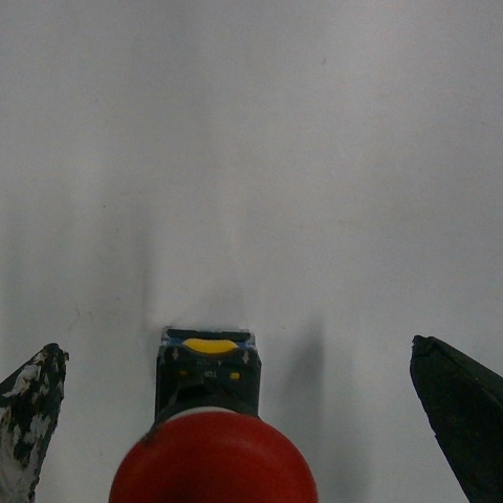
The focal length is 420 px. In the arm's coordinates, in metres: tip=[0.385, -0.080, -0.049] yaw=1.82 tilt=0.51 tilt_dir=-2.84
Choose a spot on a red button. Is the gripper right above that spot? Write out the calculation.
Red button: at (212, 466)
Where the gripper would land: (237, 331)
Error right in the image ≈ -0.007 m
Error up in the image ≈ -0.012 m
Image right, in the arm's axes = (cos(yaw), sin(yaw)) = (cos(1.82), sin(1.82)) = (-0.247, 0.969)
Image up, in the arm's axes = (-sin(yaw), cos(yaw)) = (-0.969, -0.247)
Move = error right × image right + error up × image up = -0.007 × (-0.247, 0.969) + (-0.012) × (-0.969, -0.247) = (0.013, -0.004) m
Target = tip + move = (0.385, -0.080) + (0.013, -0.004) = (0.398, -0.084) m
Length of the move = √(0.013² + (-0.004)²) = 0.014 m
Lined up (within 0.02 m)? 0.014 < 0.02, so yes
